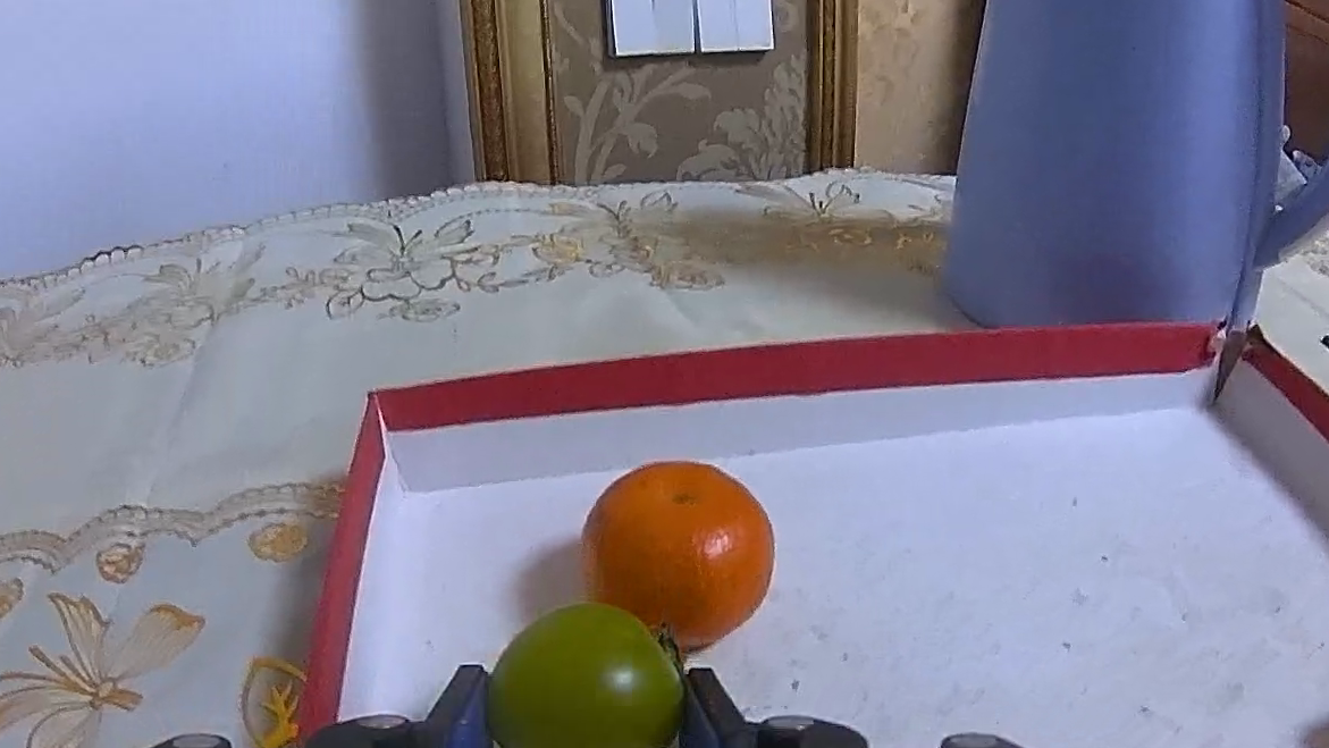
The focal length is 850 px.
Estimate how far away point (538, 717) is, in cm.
13.5
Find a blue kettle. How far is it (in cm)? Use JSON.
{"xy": [1121, 143], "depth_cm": 26.1}
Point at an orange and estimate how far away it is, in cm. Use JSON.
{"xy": [673, 537], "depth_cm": 18.2}
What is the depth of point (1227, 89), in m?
0.235
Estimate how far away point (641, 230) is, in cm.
44.2
